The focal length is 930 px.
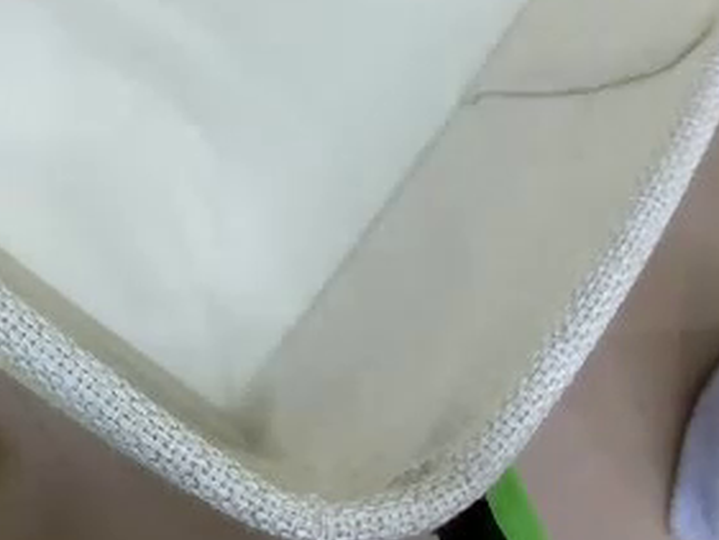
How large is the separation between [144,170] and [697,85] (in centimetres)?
15.5

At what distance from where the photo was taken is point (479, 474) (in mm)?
125

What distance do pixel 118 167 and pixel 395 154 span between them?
0.265 feet

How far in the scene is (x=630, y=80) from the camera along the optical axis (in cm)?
18.7

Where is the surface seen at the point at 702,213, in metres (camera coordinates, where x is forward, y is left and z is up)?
(0.312, -0.121, 0.018)

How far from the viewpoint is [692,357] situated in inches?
12.01

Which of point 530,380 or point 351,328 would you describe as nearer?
point 530,380

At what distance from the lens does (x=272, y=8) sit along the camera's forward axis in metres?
0.265

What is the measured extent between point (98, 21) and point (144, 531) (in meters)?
0.143

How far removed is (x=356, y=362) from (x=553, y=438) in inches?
3.80

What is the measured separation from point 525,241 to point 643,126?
0.109 feet

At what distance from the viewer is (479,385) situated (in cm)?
14.4

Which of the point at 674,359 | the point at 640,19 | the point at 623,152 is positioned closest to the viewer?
the point at 623,152

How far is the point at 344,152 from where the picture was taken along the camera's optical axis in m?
0.268

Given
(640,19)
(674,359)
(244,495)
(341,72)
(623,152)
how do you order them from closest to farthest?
(244,495) < (623,152) < (640,19) < (341,72) < (674,359)

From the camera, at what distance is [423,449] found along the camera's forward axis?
138mm

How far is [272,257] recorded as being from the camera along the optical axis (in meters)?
0.258

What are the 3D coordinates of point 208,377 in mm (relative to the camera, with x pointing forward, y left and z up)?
(250, 41, -30)

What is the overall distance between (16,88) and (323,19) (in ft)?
0.304

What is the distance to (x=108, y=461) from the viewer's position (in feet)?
0.793

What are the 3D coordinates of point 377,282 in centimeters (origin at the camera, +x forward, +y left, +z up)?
(23.9, -0.5, -0.3)

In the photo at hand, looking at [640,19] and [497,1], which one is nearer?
[640,19]

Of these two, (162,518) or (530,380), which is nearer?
(530,380)
